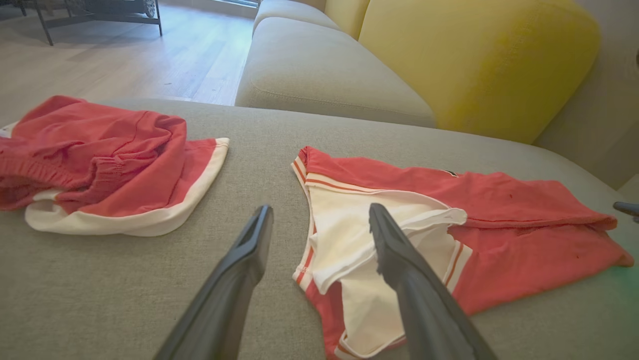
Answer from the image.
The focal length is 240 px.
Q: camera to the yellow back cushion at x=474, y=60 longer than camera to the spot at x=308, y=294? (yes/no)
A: Yes
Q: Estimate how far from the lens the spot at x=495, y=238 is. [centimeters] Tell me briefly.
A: The depth is 26.0 centimeters.
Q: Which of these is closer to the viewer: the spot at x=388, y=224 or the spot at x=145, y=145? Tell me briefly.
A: The spot at x=388, y=224 sits closer.
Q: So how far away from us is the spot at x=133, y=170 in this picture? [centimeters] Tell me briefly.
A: The camera is 20.8 centimeters from the spot at x=133, y=170.
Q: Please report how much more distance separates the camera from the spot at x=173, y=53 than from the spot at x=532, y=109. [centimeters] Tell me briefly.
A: Approximately 93.9 centimeters.
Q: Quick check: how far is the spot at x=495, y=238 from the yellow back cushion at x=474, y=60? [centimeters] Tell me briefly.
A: ~61.1 centimeters
